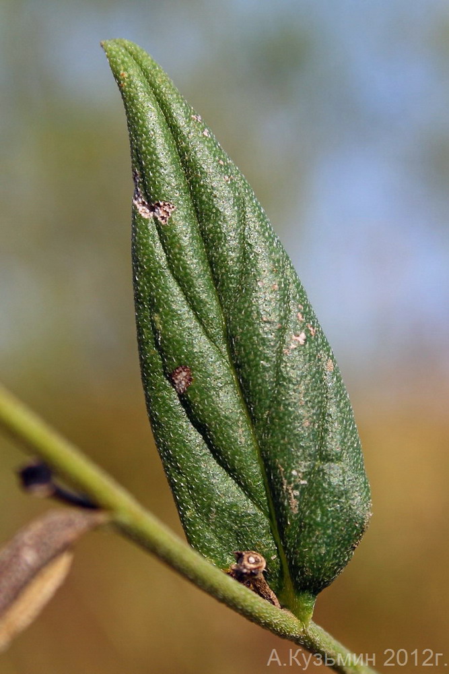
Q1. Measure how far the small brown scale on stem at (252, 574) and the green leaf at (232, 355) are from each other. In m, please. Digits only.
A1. 0.013

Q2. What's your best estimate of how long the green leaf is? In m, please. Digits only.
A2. 0.035

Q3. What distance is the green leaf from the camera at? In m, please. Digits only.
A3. 0.052

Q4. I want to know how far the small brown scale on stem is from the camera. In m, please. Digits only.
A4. 0.052

